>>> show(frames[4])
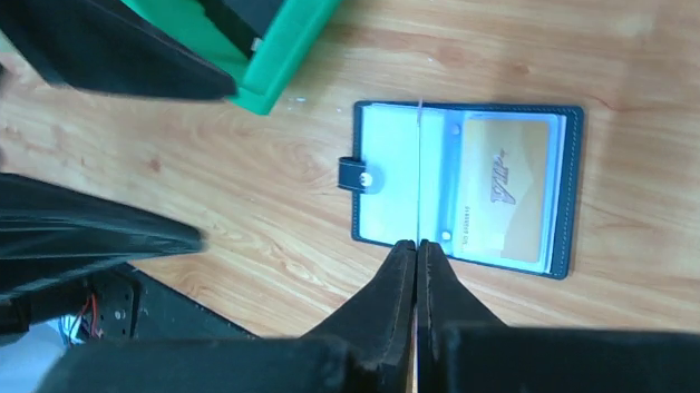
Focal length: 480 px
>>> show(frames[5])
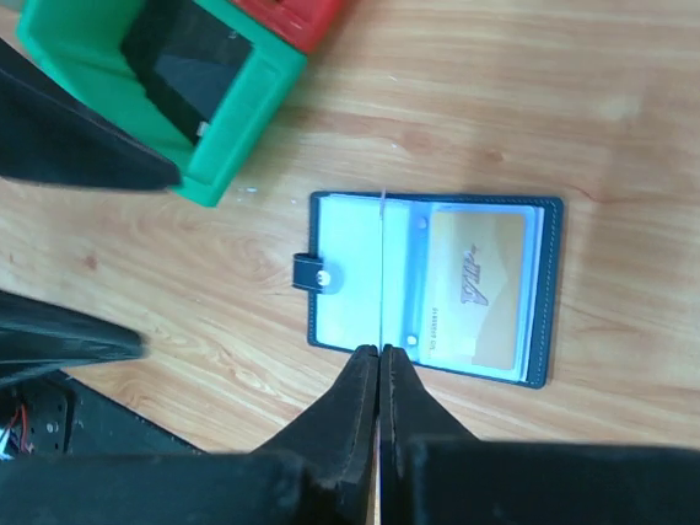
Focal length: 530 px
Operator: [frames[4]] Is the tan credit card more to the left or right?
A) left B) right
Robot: B
